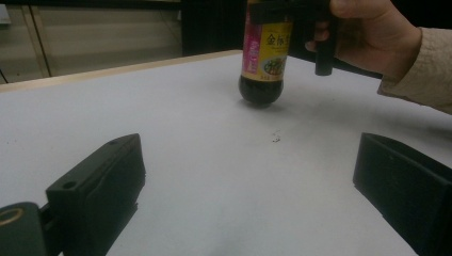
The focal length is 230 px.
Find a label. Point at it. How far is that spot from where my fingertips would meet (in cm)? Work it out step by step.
Where the fingertips would meet: at (245, 143), depth ≈ 11.4 cm
Label: at (268, 36), depth ≈ 28.2 cm
Forward = object depth - fingertip depth = 28.2 - 11.4 = 16.8 cm
Right of the fingertips ≈ 4.2 cm
Down from the fingertips ≈ -11.9 cm
Distance = √(forward² + right² + down²) = √(16.8² + 4.2² + (-11.9)²) = 21.0 cm
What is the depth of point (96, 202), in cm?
6.3
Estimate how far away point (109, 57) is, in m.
1.473
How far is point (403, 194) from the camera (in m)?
0.069
